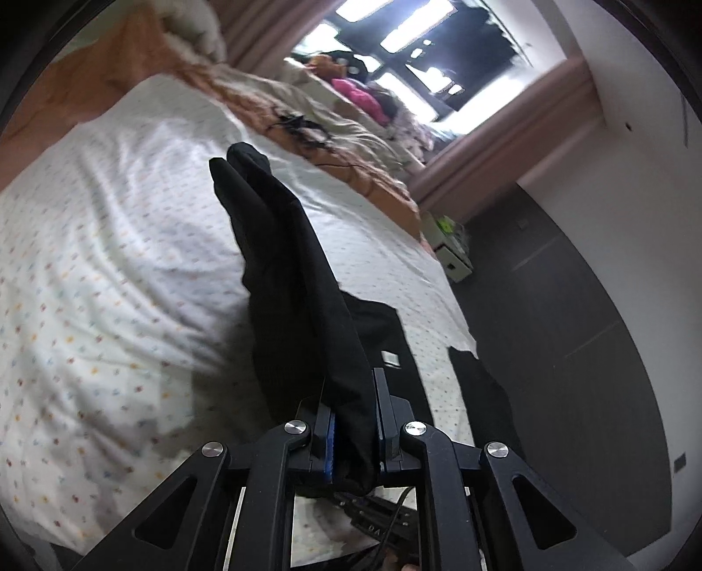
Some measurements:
Which is the far one, pixel 492,315 or the rumpled orange-and-beige blanket near 342,130? Answer in a sentence.
Out of pixel 492,315 and the rumpled orange-and-beige blanket near 342,130, the one further from the camera is pixel 492,315.
The rumpled orange-and-beige blanket near 342,130 is how far from pixel 492,315? Answer in a sentence.
distance from pixel 492,315 to the rumpled orange-and-beige blanket near 342,130 is roughly 57.6 inches
Which has the larger distance to the camera, pixel 407,189 or the small white label near 391,358? Answer in a sentence.
Seen from the camera, of pixel 407,189 and the small white label near 391,358 the further one is pixel 407,189.
Ranking pixel 384,92 and pixel 155,466 by distance from the camera, which comes out farther? Answer in a sentence.
As for pixel 384,92 and pixel 155,466, the farther away is pixel 384,92.
What's the depth to pixel 221,301? Tell me briefly.
The depth of pixel 221,301 is 13.4 inches.
